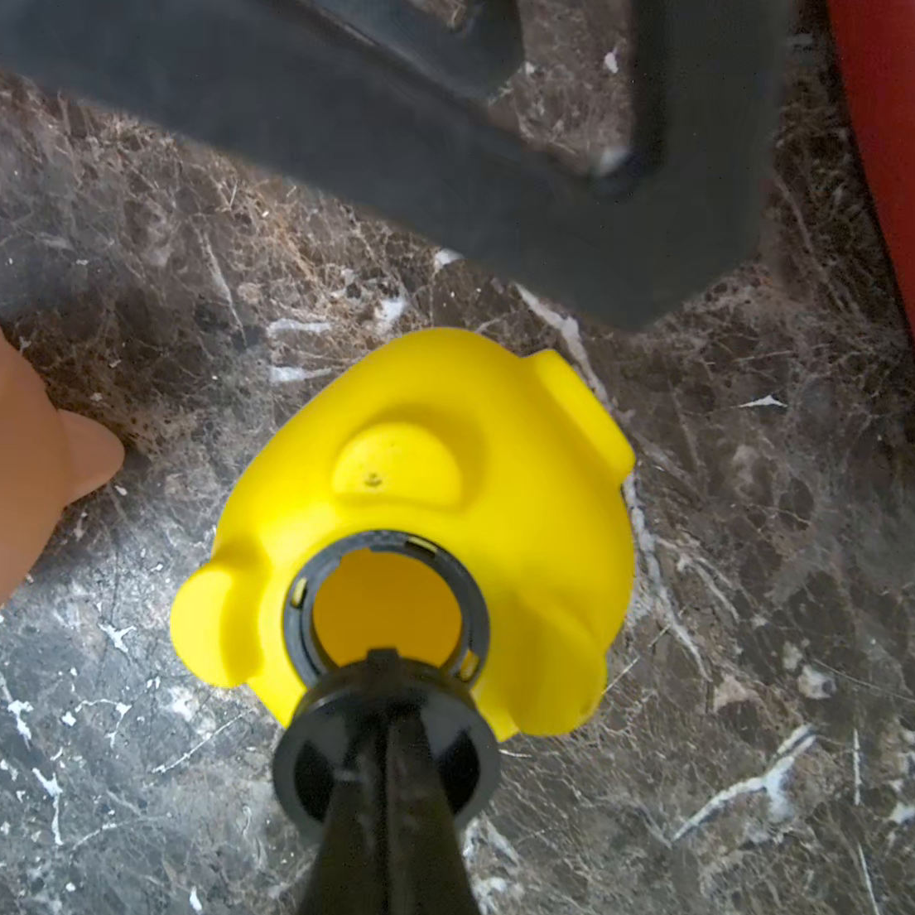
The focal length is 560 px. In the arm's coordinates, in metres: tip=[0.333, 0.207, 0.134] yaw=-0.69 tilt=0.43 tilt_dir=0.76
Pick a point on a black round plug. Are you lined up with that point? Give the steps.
Black round plug: at (309, 766)
Where the gripper would land: (380, 661)
Error right in the image ~ -0.014 m
Error up in the image ~ -0.001 m
Image right, in the arm's axes = (cos(yaw), sin(yaw)) = (cos(-0.69), sin(-0.69)) = (0.771, -0.637)
Image up, in the arm's axes = (-sin(yaw), cos(yaw)) = (0.637, 0.771)
Move = error right * image right + error up * image up = -0.014 * (0.771, -0.637) + (-0.001) * (0.637, 0.771) = (-0.011, 0.008) m
Target = tip + move = (0.333, 0.207) + (-0.011, 0.008) = (0.322, 0.215) m
Length of the move = sqrt((-0.011)**2 + 0.008**2) = 0.014 m
Lined up (within 0.02 m)? 0.014 < 0.02, so yes
